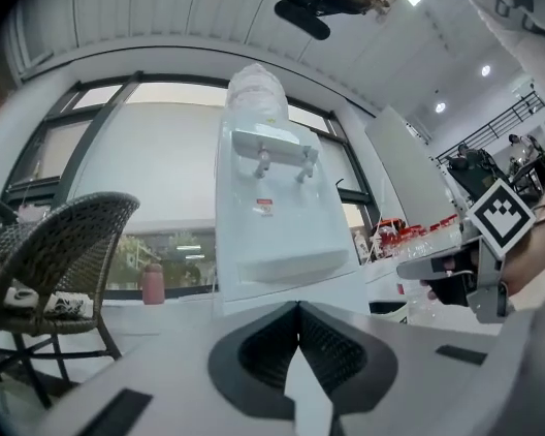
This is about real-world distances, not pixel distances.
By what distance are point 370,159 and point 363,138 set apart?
11.77 inches

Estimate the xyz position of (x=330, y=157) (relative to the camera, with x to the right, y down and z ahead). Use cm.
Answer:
(62.5, -67.5, 158.3)

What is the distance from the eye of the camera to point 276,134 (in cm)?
37.7

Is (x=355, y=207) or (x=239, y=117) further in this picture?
(x=355, y=207)

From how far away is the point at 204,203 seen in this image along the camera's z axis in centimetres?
96.8

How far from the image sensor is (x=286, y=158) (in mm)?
404

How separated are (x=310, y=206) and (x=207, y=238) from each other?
728 mm

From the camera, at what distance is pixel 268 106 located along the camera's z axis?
501 millimetres

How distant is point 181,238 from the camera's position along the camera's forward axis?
852 mm

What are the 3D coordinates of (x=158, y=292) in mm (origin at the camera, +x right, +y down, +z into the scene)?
(-396, 245, 447)

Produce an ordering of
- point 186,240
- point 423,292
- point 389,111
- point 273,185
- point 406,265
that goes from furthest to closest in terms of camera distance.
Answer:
point 389,111 → point 186,240 → point 423,292 → point 273,185 → point 406,265

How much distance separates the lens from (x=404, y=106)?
1.91 m

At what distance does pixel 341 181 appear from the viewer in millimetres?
1477

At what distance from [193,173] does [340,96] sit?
2250mm

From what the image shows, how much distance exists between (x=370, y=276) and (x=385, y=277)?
15.2cm

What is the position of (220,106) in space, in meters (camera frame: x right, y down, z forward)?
(-0.542, -1.099, 1.371)

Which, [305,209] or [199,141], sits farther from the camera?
[199,141]

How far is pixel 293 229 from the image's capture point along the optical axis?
323mm

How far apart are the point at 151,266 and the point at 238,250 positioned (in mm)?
455

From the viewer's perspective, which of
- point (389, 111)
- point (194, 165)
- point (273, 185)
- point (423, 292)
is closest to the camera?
point (273, 185)

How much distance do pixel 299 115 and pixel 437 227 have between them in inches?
77.60

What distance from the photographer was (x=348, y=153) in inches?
67.13

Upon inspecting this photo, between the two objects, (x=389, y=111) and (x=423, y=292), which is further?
(x=389, y=111)
